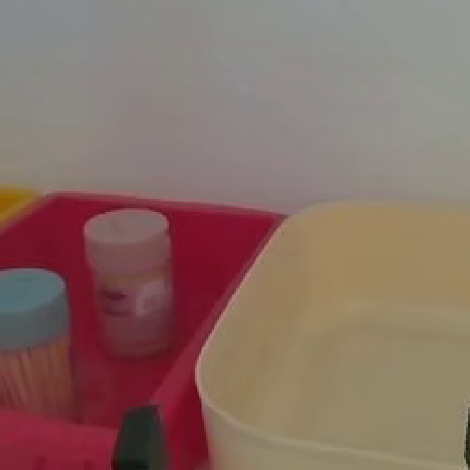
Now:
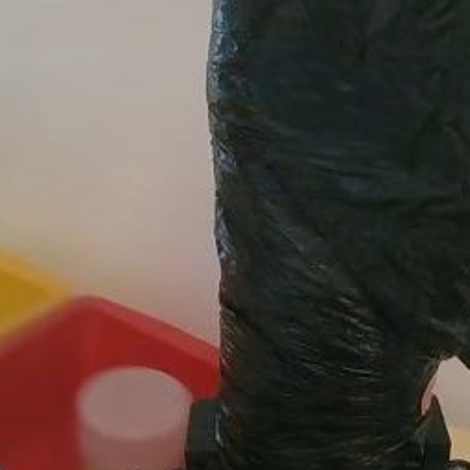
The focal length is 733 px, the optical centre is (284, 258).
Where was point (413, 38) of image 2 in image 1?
moved
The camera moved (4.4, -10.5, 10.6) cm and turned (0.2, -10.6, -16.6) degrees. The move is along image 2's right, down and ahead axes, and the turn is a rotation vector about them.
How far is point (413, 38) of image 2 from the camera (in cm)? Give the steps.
Match in image 1: it moved, so can't triangulate
Depth by eye ≈ 10.1 cm
